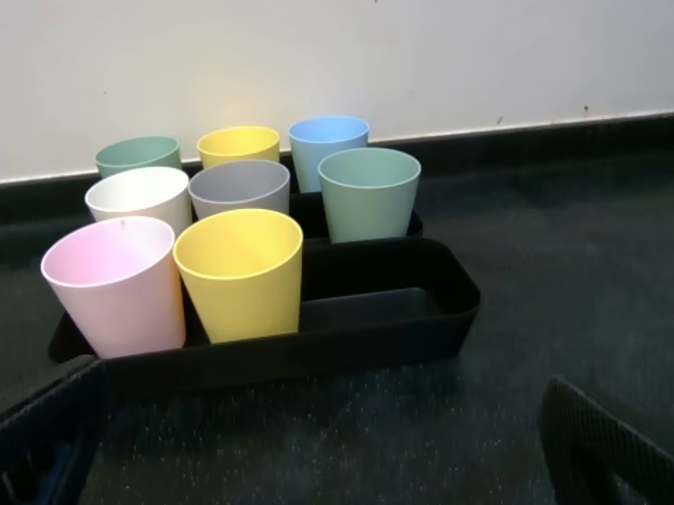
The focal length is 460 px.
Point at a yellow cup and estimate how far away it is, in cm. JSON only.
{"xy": [236, 250], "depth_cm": 29.9}
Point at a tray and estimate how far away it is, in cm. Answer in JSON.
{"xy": [389, 292], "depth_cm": 35.3}
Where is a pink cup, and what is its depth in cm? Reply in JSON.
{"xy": [108, 267], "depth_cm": 29.7}
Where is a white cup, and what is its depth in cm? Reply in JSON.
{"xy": [143, 191], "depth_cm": 36.8}
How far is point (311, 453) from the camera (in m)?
0.247
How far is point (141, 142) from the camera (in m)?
0.441
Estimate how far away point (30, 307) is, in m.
0.374
